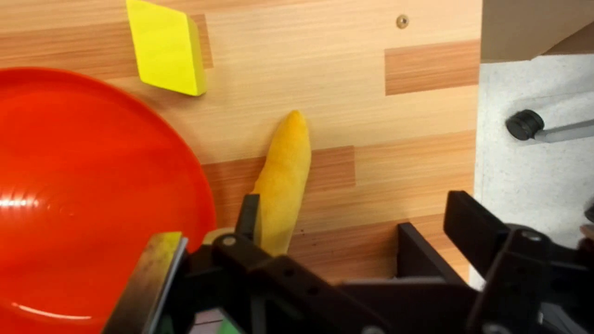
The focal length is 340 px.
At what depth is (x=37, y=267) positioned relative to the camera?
229 millimetres

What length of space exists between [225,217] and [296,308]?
0.529 feet

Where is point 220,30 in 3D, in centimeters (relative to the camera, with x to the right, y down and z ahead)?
(-4.6, -8.2, 20.4)

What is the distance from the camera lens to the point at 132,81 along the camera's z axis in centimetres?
20.6

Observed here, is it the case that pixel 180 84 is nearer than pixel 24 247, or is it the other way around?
pixel 180 84

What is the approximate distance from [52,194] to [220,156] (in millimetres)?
107

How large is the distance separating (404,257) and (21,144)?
258 millimetres

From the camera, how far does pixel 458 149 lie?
0.237 m

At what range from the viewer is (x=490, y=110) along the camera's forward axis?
0.837m

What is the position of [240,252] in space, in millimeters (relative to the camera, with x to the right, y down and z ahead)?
(-18, 26, 104)

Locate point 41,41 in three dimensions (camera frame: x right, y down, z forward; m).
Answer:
(-0.148, -0.073, 0.197)

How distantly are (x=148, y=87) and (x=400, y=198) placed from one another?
0.597 feet

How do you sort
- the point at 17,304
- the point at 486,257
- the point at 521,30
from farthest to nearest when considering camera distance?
the point at 521,30 > the point at 17,304 > the point at 486,257

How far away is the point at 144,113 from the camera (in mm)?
198

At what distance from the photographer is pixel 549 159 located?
889 millimetres

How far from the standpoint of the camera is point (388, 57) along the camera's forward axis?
217mm

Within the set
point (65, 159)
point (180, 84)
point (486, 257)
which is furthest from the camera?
point (65, 159)

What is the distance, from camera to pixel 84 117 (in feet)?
0.670

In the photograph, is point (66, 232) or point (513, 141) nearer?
point (66, 232)

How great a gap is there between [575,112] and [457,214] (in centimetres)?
96.9

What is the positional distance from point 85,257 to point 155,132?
0.102 m

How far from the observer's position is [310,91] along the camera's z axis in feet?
0.705

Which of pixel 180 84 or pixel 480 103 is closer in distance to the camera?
pixel 180 84
